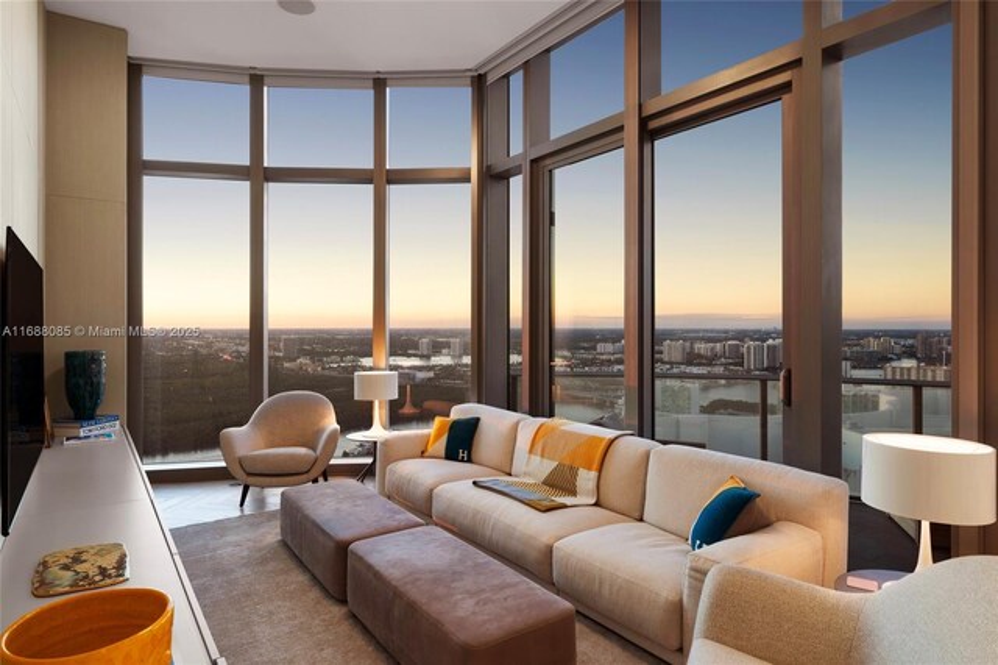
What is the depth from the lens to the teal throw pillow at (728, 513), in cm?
252.7
